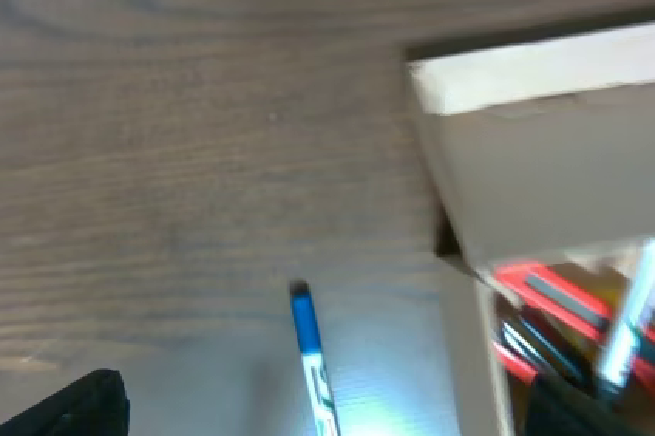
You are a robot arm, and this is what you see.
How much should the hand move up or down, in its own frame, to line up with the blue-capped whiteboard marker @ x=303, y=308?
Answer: Down by 13.3 cm
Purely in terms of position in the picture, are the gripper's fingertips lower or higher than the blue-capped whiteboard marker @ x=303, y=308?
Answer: Lower
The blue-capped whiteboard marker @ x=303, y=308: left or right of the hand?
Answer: Left
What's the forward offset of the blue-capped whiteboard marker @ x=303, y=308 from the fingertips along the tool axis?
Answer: 21.4 cm
